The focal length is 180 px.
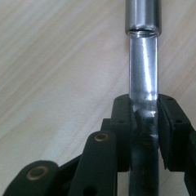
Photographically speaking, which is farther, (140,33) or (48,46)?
(48,46)

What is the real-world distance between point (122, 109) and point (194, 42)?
79 mm

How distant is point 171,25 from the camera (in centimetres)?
11.9

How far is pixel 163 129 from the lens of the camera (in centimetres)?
7.7

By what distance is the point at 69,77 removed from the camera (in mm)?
126

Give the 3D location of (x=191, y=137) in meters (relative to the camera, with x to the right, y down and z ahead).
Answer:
(0.036, 0.015, 0.064)

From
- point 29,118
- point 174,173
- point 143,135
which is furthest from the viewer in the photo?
point 29,118

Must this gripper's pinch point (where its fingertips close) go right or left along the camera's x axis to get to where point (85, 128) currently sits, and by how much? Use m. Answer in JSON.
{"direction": "left", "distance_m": 0.036}

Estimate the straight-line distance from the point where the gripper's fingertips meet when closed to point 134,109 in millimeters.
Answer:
25

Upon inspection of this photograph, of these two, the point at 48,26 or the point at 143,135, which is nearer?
the point at 143,135

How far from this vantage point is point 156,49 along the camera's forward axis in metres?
0.087

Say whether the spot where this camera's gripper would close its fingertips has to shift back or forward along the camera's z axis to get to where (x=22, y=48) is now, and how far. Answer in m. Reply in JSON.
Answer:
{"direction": "forward", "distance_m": 0.024}

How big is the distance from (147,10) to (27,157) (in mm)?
114

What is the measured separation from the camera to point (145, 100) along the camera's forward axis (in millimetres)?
86

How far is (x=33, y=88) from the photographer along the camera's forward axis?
0.129 meters

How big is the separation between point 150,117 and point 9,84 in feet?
0.327

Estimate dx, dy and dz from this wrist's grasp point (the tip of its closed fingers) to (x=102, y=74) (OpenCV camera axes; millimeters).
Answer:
(-24, -23, 12)

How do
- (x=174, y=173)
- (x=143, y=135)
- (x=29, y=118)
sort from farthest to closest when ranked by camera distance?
(x=29, y=118), (x=174, y=173), (x=143, y=135)

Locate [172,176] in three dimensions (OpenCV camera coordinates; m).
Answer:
(0.047, 0.050, 0.106)

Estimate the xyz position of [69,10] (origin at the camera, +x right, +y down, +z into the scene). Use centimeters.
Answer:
(-2.0, -6.4, 13.3)

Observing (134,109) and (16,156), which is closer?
(134,109)

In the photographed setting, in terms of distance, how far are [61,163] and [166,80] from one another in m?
0.088

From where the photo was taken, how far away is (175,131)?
0.068 metres

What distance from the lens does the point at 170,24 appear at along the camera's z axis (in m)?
0.119

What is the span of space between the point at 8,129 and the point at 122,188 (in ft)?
0.275

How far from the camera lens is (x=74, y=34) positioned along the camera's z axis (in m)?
0.130

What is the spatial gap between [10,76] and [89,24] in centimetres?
6.6
